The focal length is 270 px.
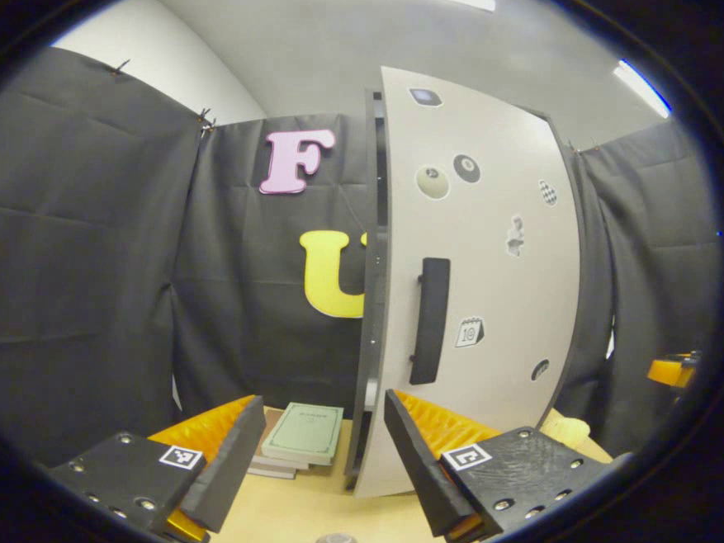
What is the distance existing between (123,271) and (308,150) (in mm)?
876

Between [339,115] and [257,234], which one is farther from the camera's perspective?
[339,115]

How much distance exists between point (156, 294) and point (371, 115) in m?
0.919

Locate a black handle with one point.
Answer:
[430,320]

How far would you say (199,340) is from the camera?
81.8 centimetres

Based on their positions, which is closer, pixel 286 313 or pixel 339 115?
pixel 286 313

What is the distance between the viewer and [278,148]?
0.959 meters

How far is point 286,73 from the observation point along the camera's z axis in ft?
6.168

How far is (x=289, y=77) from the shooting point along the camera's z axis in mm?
1958

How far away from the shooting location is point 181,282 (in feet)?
2.747

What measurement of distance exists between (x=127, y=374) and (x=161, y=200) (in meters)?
0.747

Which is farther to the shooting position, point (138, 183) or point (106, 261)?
point (138, 183)

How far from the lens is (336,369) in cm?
82.3

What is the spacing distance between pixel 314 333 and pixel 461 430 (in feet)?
2.549

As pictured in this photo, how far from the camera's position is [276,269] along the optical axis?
0.860m

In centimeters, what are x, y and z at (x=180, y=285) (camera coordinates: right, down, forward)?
(-69.1, 6.4, 83.5)

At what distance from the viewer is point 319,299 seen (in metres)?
0.833

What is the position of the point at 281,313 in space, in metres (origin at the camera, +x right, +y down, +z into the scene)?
(-0.264, 0.163, 0.840)

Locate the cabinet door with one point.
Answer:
(483, 279)

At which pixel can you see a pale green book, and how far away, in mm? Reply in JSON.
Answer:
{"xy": [305, 432], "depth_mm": 559}
